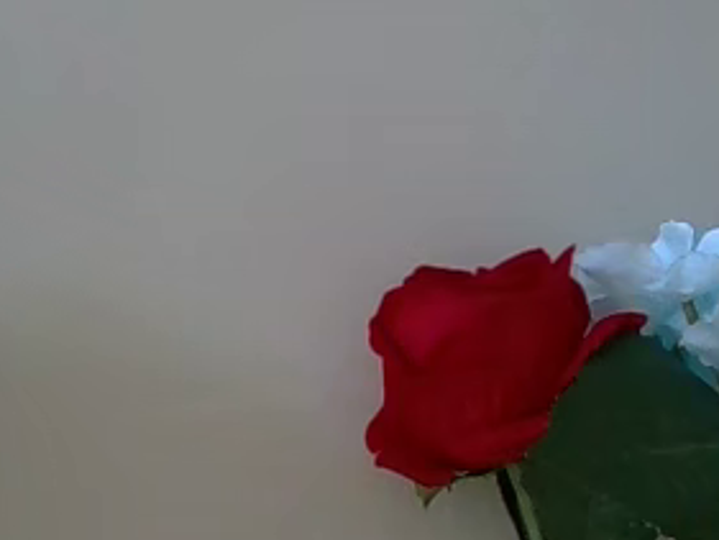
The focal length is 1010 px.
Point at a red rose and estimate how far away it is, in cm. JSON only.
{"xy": [484, 367], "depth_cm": 29.7}
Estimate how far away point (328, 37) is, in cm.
35.8
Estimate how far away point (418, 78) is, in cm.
36.1
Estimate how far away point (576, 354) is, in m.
0.297
